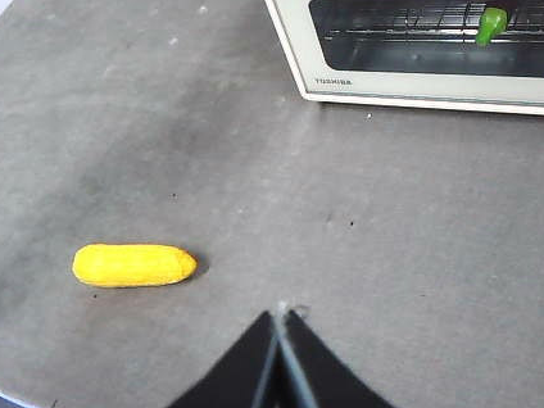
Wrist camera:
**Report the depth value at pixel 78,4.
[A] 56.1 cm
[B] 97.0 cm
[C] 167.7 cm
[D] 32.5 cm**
B

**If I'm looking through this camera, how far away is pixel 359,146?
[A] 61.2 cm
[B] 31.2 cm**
A

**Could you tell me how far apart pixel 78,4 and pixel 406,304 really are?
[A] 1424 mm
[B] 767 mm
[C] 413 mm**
B

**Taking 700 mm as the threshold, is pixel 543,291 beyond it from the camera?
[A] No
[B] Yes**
A

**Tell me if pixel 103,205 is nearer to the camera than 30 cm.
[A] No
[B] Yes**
A

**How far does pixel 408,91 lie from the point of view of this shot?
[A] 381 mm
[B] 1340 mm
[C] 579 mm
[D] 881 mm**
C

